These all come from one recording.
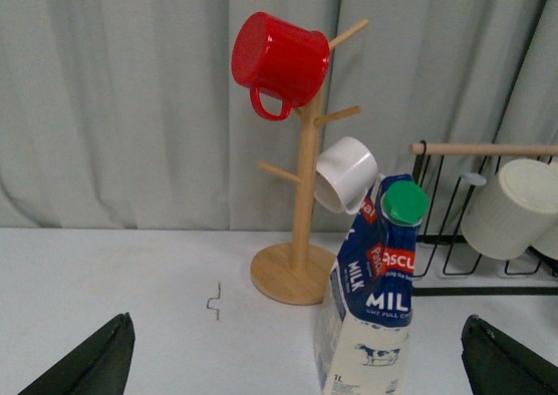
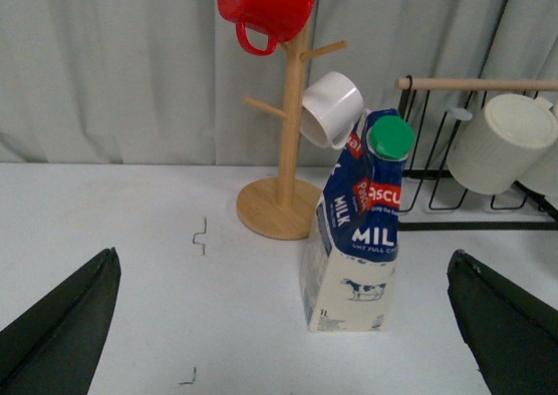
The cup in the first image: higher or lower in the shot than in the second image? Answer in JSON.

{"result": "lower"}

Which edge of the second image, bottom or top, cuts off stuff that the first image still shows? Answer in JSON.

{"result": "top"}

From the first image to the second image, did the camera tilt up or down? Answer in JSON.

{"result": "down"}

